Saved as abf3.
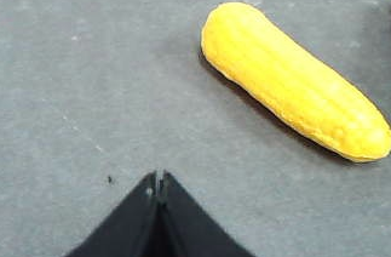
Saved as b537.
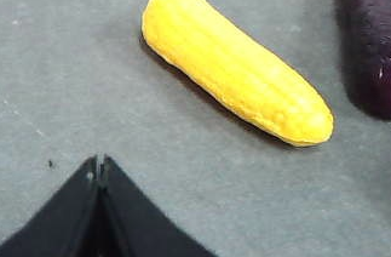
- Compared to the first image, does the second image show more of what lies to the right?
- yes
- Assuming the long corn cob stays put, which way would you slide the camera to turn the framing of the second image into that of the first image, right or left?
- left
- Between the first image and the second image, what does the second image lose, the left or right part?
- left
